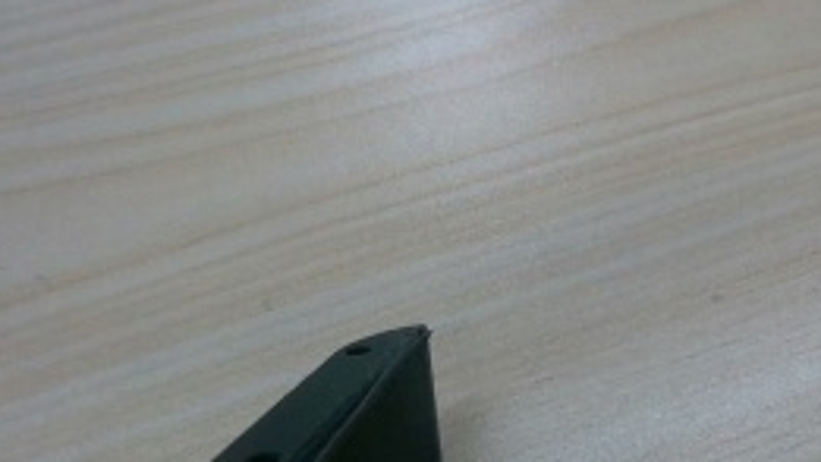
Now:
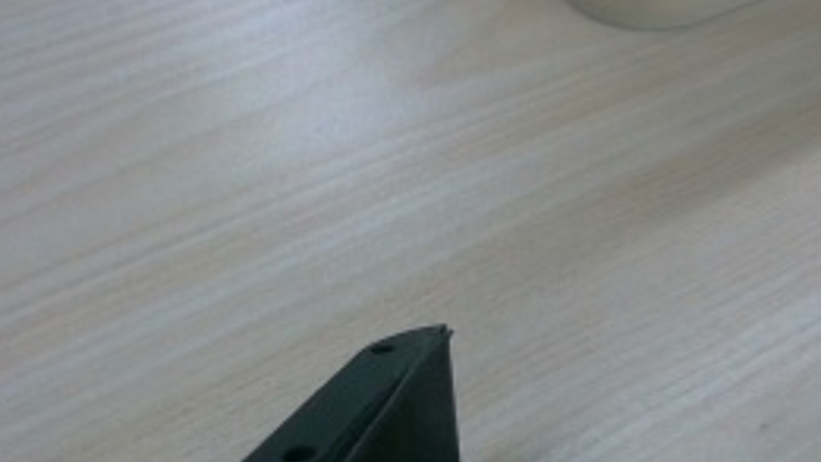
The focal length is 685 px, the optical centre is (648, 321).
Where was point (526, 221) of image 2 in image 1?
out of view
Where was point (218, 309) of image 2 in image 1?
[722, 206]
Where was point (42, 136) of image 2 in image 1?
[506, 6]
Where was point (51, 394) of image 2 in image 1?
[568, 266]
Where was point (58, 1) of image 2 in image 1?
out of view
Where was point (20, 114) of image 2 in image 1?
out of view
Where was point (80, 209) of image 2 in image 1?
[558, 83]
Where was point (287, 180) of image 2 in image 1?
[766, 85]
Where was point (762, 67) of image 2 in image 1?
out of view
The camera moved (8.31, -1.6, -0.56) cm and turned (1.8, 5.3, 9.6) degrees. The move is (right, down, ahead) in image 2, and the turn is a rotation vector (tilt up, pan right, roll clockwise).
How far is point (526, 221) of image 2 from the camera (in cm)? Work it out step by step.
In image 1: out of view, so can't triangulate
Estimated depth ≈ 14.5 cm
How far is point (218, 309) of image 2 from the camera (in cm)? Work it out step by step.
In image 1: (722, 206)
Lens distortion: small
With the camera's turn undone = (722, 206) rotated by (-1.8, -5.3, -9.6) degrees = (640, 223)
Disparity in x = 640 - 218 = 422 px
Pixels from centre = 640 - 648 = -8 px
Depth = (focal length · move right - pixels from centre · move ahead) / disparity = (685 · 8.31 - (-8) · (-0.56)) / 422 = (5692.35 - 4.48) / 422 = 5687.87 / 422 = 13.5 cm
